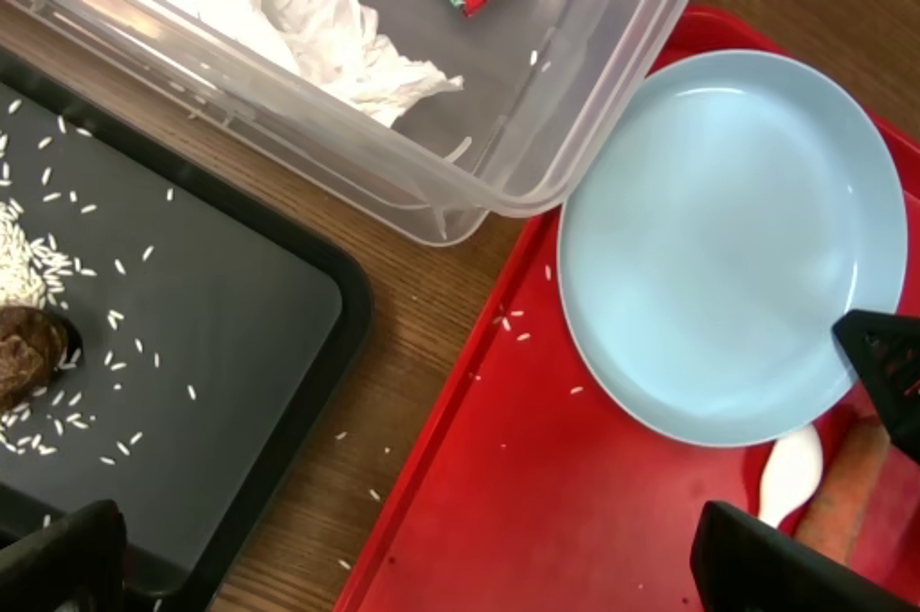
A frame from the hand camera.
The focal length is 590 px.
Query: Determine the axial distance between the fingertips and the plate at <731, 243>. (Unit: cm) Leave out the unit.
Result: 21.0
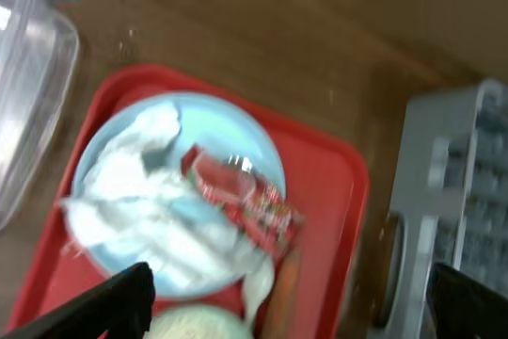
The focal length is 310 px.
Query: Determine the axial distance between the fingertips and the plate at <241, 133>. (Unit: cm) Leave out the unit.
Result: 22.4
